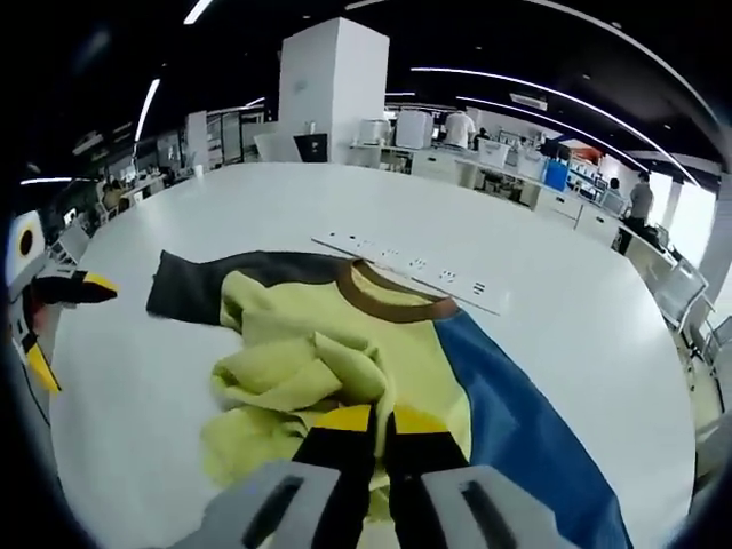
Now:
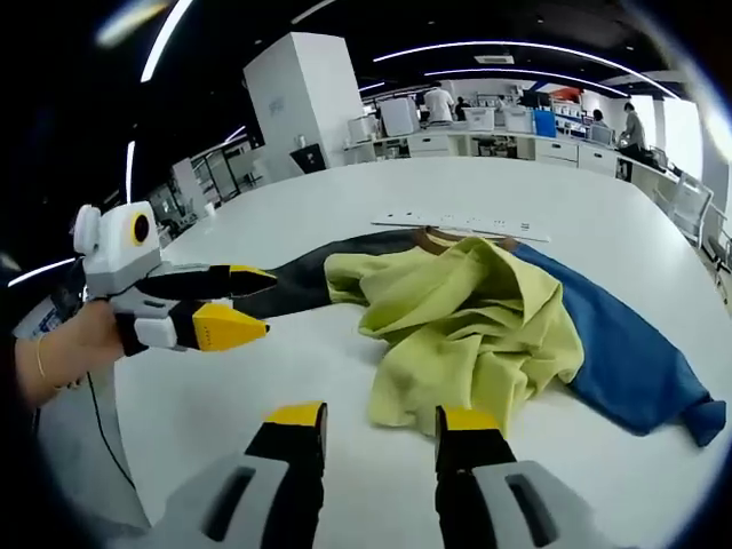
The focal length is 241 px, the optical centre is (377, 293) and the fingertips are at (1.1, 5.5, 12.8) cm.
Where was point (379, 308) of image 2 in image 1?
[231, 366]
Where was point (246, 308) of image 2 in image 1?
[157, 299]
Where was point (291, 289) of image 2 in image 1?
[196, 294]
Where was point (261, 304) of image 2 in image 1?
[169, 300]
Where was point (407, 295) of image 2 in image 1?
[259, 369]
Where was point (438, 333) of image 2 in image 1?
[275, 418]
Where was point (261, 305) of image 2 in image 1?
[169, 302]
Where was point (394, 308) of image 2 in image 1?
[242, 376]
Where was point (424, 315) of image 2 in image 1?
[261, 401]
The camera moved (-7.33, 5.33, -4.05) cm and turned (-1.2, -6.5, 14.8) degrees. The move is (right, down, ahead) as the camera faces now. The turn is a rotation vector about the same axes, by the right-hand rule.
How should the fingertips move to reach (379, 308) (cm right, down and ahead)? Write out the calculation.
In image 1: (231, 366)
Lens distortion: too large to triangulate
Estimated depth ≈ 18.8 cm
Right of the camera = (x - centre x) * depth / focal length = (379 - 377) * 18.8 / 241 = 0.2 cm
Down from the camera = (y - centre y) * depth / focal length = (308 - 293) * 18.8 / 241 = 1.2 cm
From the fingertips = (right, down, depth) - fingertips = (0.2, 1.2, 18.8) - (1.1, 5.5, 12.8) = (-0.9, -4.3, 6.0) cm
Between the fingers? no
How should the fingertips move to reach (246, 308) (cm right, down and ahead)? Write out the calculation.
In image 1: (157, 299)
Lens distortion: too large to triangulate
Estimated depth ≈ 28.9 cm
Right of the camera ≈ -17.6 cm
Down from the camera ≈ 1.9 cm
From the fingertips = (right, down, depth) - fingertips = (-17.6, 1.9, 28.9) - (1.1, 5.5, 12.8) = (-18.7, -3.6, 16.1) cm
Between the fingers? no
